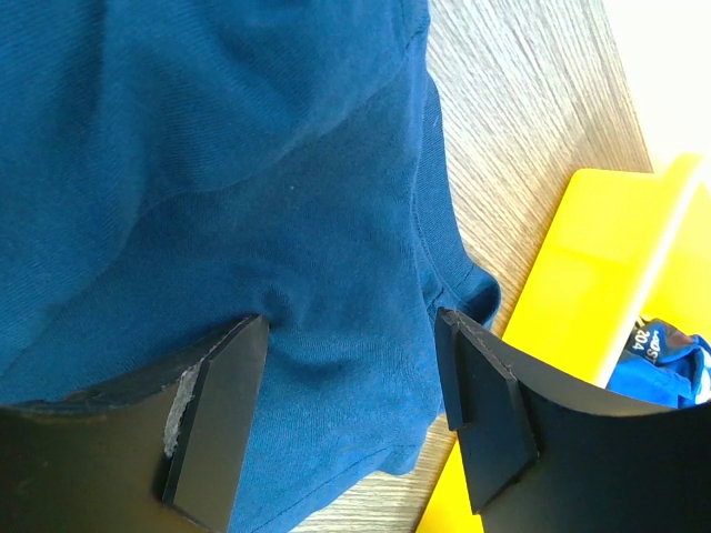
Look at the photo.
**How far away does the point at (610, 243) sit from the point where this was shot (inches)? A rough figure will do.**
Maybe 8 inches.

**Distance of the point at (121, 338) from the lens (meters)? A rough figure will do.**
The point at (121, 338) sits about 0.12 meters away.

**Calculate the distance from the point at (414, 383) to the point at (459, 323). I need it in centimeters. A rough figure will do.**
approx 8 centimeters

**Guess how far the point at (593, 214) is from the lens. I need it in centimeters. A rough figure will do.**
That's 23 centimeters.

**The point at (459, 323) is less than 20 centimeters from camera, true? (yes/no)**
yes

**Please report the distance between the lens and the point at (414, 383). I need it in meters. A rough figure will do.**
0.20 meters, roughly.

